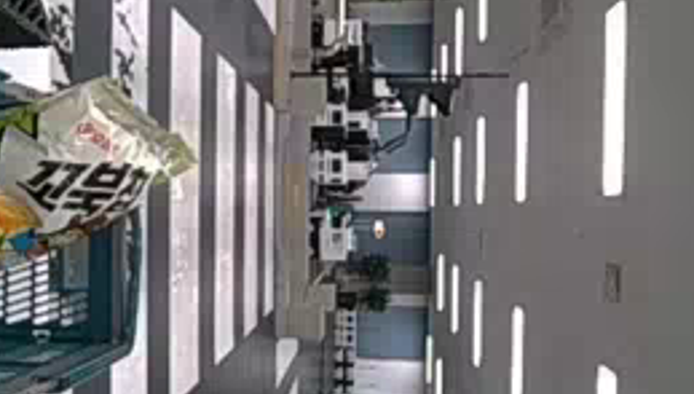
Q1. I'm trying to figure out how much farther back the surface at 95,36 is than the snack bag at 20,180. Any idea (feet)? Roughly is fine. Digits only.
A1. 6

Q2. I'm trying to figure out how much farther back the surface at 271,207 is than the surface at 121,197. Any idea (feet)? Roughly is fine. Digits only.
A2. 19

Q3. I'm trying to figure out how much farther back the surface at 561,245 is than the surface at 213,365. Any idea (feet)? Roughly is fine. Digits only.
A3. 4

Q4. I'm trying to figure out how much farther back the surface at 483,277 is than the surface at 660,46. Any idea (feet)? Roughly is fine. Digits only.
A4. 16

